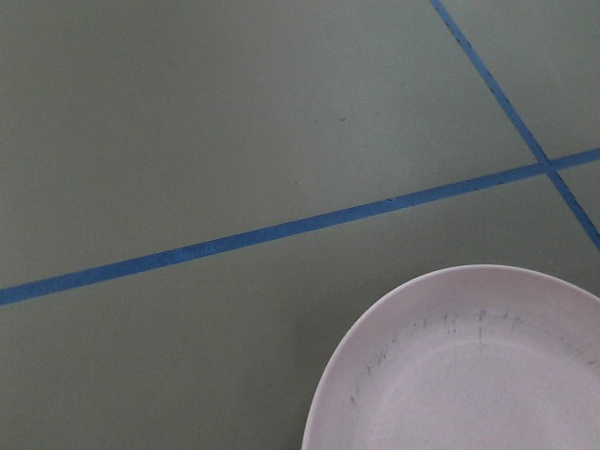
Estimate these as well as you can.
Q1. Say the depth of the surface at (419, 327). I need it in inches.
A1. 9.6 inches.

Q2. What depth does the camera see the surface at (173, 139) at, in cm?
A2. 30.5 centimetres.

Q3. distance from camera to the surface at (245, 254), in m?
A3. 0.271 metres.

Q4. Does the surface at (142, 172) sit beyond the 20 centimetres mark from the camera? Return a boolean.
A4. True

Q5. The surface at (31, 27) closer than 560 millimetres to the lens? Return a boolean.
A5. True

